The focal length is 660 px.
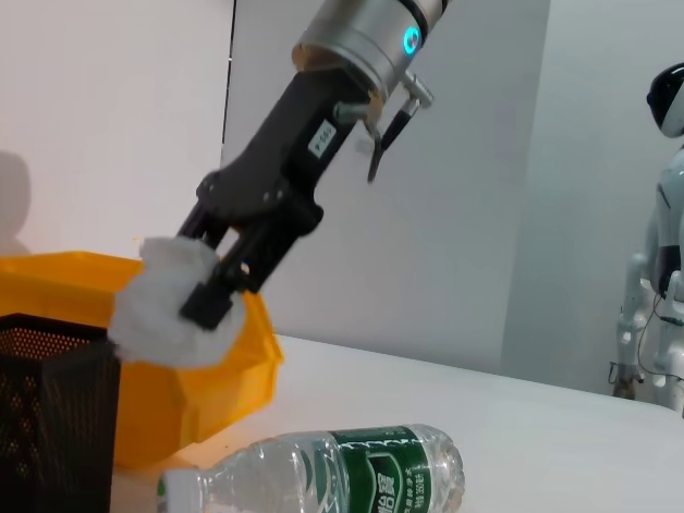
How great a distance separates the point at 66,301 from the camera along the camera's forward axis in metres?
0.437

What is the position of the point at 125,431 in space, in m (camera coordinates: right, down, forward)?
(-0.141, 0.115, 0.436)

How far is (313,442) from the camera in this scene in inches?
14.83

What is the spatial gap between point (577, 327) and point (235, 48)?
2.144 m

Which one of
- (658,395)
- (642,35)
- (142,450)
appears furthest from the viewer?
(642,35)

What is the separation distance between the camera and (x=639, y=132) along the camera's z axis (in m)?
2.550

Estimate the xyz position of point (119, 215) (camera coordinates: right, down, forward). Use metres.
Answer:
(-0.235, -0.044, 0.703)

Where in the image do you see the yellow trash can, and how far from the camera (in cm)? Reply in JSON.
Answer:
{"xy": [179, 377], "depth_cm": 41.3}

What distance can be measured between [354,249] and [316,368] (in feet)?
0.622

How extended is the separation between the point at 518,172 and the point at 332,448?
0.549m

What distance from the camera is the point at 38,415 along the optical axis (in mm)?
314

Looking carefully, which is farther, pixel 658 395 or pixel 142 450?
pixel 658 395

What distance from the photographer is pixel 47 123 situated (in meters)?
0.588

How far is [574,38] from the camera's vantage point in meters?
2.554

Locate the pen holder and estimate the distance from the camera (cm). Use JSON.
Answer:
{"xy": [43, 422], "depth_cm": 31.7}

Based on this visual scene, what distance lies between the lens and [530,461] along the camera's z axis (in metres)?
0.542

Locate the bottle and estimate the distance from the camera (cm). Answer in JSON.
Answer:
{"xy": [342, 475], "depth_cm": 36.3}

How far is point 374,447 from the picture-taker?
1.262 ft

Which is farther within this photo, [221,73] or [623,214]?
[623,214]

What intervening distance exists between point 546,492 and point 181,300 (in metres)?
0.310

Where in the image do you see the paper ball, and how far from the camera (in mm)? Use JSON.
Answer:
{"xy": [168, 312], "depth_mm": 336}
